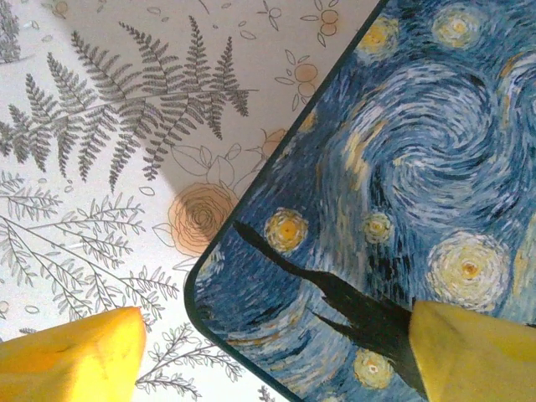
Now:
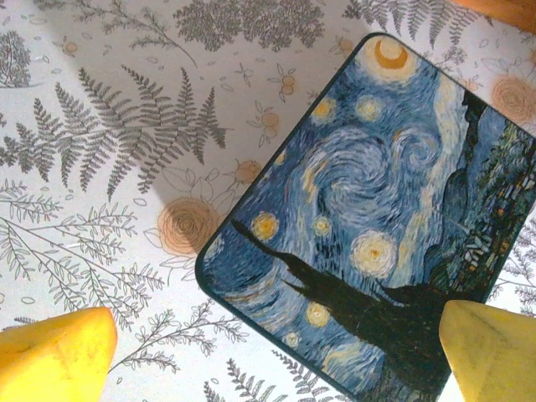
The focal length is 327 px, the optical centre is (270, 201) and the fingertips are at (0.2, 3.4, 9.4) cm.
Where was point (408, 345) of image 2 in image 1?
out of view
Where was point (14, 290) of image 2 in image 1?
[17, 297]
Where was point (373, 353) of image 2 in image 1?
out of view
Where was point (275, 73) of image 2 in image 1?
[311, 8]
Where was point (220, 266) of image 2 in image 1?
[220, 293]
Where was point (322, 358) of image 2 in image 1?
out of view
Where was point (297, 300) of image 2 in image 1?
[339, 345]
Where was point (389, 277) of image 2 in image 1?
[496, 310]
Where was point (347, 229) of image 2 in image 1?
[421, 232]
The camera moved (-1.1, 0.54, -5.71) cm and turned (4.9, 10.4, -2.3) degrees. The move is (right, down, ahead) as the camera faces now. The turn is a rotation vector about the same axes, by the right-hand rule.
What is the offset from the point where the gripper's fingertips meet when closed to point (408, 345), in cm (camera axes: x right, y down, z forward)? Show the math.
In image 1: out of view, so can't triangulate
Depth: about 15.1 cm
Right of the camera = (x - centre x) * depth / focal length = (408 - 270) * 15.1 / 327 = 6.4 cm
Down from the camera = (y - centre y) * depth / focal length = (345 - 201) * 15.1 / 327 = 6.6 cm
Offset = (right, down, depth) - fingertips = (6.4, 6.6, 15.1) - (0.2, 3.4, 9.4) = (6.2, 3.2, 5.7) cm
Would closing now pinch that exact spot? no
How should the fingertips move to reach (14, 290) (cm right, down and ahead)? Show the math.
In image 1: (17, 297)
Lens distortion: small
Corrected for the turn = (17, 297) rotated by (-4.9, -10.4, 2.3) degrees = (-111, 336)
Shift in x = -111 - 14 = -125 px
Pixels from centre = -111 - 270 = -381 px
Depth = (focal length * move right - pixels from centre * move ahead) / shift = (327 * (-1.1) - (-381) * (-5.71)) / (-125) = (-359.7 - 2175.51) / (-125) = -2535.21 / (-125) = 20.3 cm
Right of the camera: about -16.1 cm
Down from the camera: about 5.6 cm
Offset = (right, down, depth) - fingertips = (-16.1, 5.6, 20.3) - (0.2, 3.4, 9.4) = (-16.3, 2.2, 10.9) cm
Would closing now pinch that exact spot? no
